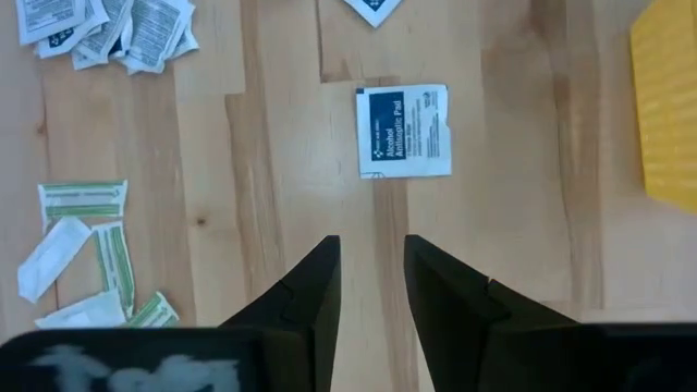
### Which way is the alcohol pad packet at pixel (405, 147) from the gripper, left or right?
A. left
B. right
B

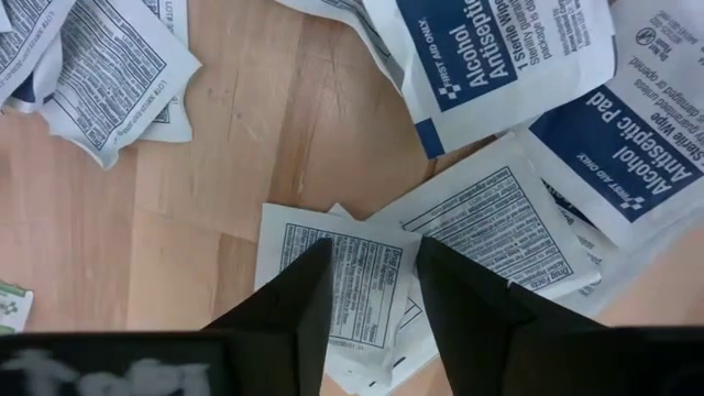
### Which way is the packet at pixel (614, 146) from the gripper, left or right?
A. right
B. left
A

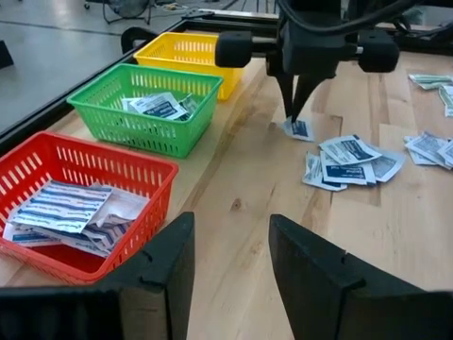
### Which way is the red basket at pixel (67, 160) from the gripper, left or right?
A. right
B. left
B

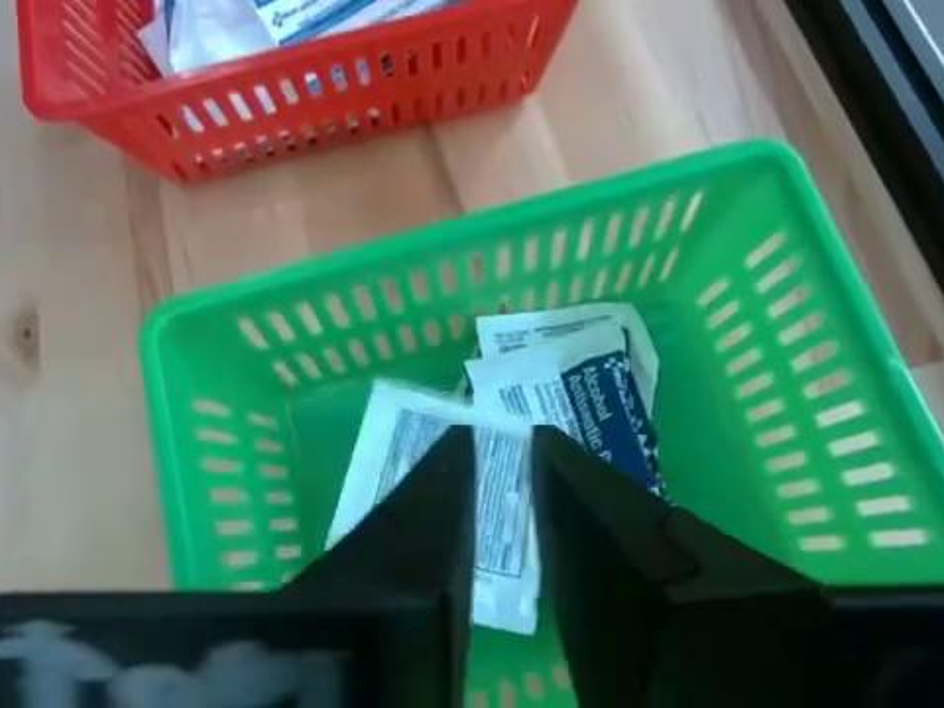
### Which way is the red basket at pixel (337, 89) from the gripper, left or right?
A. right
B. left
B

